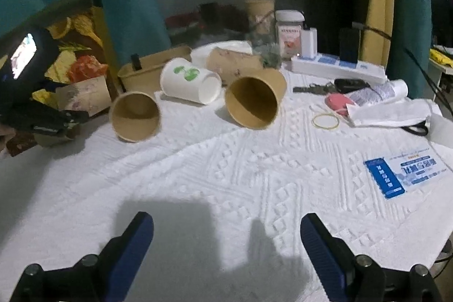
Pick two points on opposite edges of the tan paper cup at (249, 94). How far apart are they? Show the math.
Physical span ≈ 6.8 cm
Opposite edges: (228, 87), (279, 105)
Apparent span = sqrt((279 - 228)^2 + (105 - 87)^2) = 54 px
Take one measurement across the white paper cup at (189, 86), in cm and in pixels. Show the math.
Physical span ≈ 5.6 cm
Opposite edges: (186, 100), (194, 65)
Apparent span = sqrt((194 - 186)^2 + (100 - 65)^2) = 36 px
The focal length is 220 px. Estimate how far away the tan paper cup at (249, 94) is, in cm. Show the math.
Distance = focal length * physical span / apparent span = 220 * 6.8 / 54 = 27.7 cm
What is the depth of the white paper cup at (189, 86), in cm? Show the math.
Distance = focal length * physical span / apparent span = 220 * 5.6 / 36 = 34.2 cm
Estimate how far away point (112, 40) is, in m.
0.41
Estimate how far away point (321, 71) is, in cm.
36.8
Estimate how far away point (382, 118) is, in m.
0.25
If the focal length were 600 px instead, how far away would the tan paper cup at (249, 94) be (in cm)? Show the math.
Distance = focal length * physical span / apparent span = 600 * 6.8 / 54 = 75.6 cm
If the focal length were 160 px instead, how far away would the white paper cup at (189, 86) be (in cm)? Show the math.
Distance = focal length * physical span / apparent span = 160 * 5.6 / 36 = 24.9 cm
